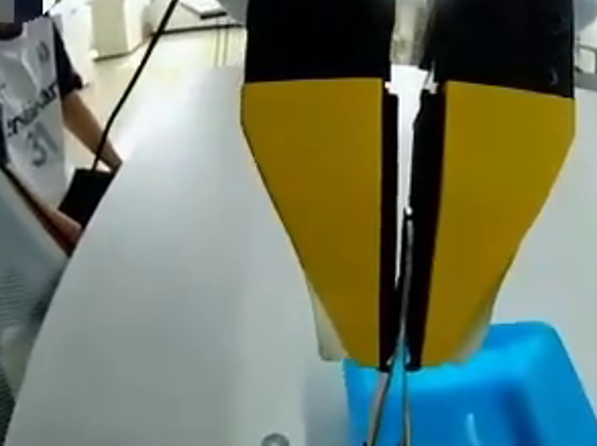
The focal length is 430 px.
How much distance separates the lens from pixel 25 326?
0.975 ft

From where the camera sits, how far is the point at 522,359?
0.715ft

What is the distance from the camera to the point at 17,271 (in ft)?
0.990

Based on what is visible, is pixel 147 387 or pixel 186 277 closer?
pixel 147 387

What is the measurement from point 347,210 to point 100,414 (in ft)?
0.808

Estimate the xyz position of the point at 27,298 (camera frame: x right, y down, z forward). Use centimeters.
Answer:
(-23.0, 5.3, 30.6)

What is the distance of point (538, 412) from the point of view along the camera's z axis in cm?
20.1

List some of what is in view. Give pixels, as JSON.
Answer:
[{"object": "tweezers", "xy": [390, 392]}]

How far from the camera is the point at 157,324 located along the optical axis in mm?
289

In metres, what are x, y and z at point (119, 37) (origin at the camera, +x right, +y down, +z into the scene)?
(-1.745, -1.736, 3.553)

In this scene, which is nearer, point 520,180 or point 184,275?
point 520,180

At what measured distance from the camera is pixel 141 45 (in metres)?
3.952

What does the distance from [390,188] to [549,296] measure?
0.971ft

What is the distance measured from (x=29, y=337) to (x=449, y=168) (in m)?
0.357

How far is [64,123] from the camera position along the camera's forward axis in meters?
0.831

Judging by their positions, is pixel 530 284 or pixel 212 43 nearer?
pixel 530 284

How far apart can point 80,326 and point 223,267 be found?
0.122 meters

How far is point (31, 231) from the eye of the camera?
0.321 meters
